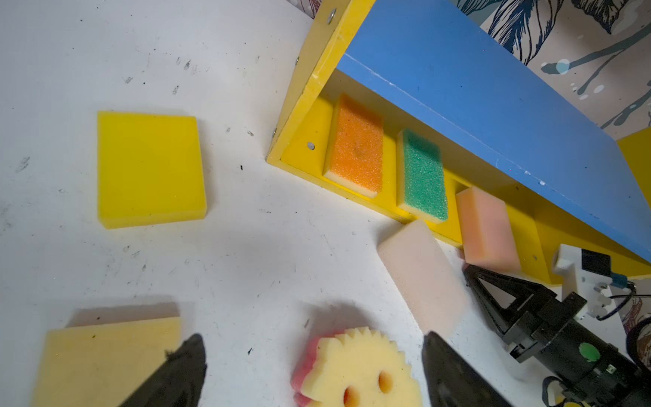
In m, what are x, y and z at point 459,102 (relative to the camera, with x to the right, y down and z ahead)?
(0.112, -0.079, 0.216)

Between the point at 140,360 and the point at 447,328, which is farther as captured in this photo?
the point at 447,328

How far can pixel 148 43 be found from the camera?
0.255m

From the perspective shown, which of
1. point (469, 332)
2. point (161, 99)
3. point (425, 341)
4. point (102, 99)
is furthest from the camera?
point (469, 332)

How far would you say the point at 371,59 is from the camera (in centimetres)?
17.6

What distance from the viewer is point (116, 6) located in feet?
0.827

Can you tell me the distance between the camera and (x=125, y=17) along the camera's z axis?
0.253 m

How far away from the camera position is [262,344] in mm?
210

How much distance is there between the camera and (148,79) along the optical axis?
241mm

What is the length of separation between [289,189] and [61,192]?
0.611 ft

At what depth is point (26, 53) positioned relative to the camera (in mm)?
198

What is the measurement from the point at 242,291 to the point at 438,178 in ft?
0.946

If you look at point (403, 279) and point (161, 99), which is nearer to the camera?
point (161, 99)

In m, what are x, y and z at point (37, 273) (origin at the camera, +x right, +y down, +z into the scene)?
(-0.193, 0.044, 0.159)

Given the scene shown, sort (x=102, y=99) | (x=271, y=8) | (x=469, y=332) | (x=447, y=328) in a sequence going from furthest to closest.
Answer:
(x=271, y=8)
(x=469, y=332)
(x=447, y=328)
(x=102, y=99)

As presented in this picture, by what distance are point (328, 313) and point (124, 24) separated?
347 mm

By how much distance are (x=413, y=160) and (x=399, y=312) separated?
0.181 metres

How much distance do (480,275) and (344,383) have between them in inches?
9.78

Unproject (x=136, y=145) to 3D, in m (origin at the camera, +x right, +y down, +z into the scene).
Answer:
(-0.150, -0.043, 0.192)

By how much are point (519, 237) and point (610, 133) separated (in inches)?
13.31

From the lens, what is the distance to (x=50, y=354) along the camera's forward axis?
0.137 metres

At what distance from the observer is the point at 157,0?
0.279 meters
